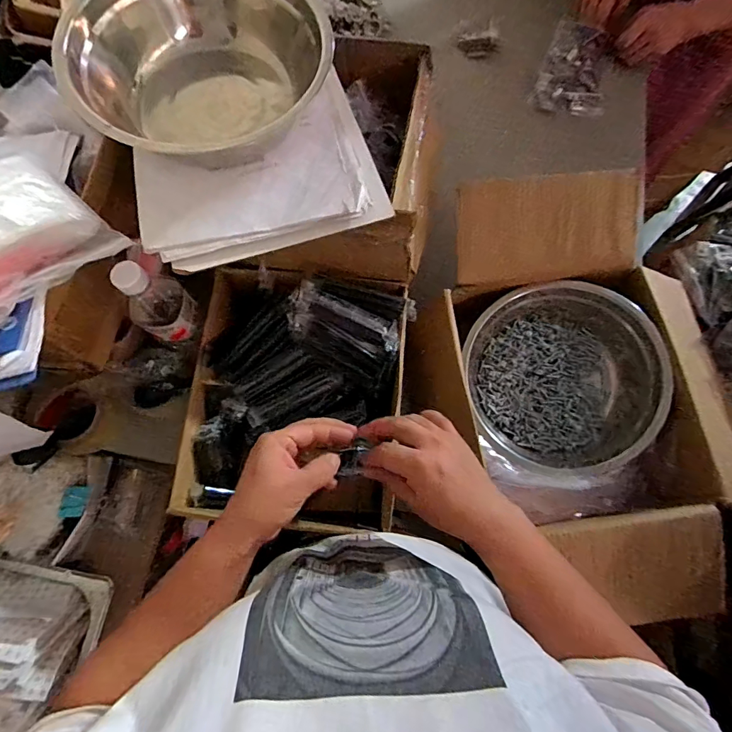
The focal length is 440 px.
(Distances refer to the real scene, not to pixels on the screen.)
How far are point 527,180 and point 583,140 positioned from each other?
35.9cm

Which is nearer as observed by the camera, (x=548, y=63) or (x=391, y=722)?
(x=391, y=722)

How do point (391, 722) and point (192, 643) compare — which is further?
point (192, 643)

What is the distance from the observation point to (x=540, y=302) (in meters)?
0.646

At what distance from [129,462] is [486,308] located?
1.883 ft

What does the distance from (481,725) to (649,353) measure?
501 mm

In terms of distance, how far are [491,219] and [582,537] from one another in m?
0.405

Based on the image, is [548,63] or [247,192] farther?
[548,63]

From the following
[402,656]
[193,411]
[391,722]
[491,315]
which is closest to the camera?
[391,722]

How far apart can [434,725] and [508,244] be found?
0.500 meters

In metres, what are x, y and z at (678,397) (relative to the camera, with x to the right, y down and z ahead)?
(0.383, 0.039, 0.538)

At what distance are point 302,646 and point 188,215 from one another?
0.395 m

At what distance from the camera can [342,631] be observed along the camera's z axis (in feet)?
0.965

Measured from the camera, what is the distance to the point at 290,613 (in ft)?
0.995

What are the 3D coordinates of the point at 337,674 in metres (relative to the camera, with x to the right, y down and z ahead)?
(-0.017, 0.187, 0.267)

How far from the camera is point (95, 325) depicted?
1.610 ft

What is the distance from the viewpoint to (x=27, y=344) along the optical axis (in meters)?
0.378

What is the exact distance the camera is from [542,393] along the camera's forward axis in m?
0.614

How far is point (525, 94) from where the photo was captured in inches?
32.94

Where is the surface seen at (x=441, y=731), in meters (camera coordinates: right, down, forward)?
(0.041, 0.198, 0.237)

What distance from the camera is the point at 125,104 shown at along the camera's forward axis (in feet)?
1.473

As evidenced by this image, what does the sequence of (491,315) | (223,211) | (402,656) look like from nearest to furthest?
(402,656) → (223,211) → (491,315)

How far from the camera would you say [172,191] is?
446 millimetres
